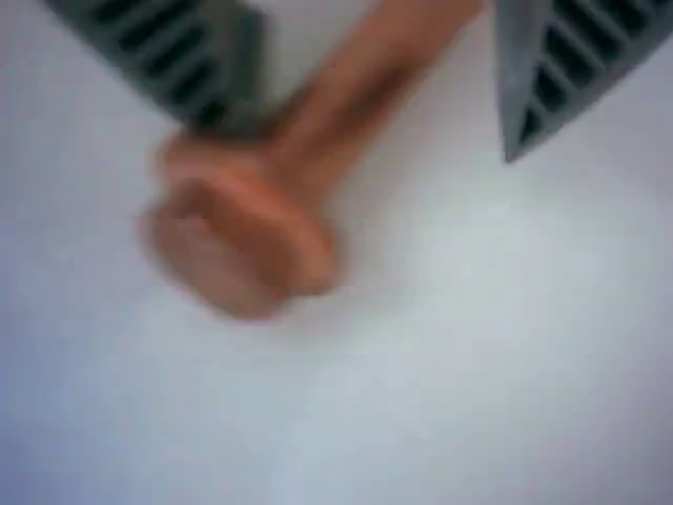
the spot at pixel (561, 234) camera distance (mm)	101
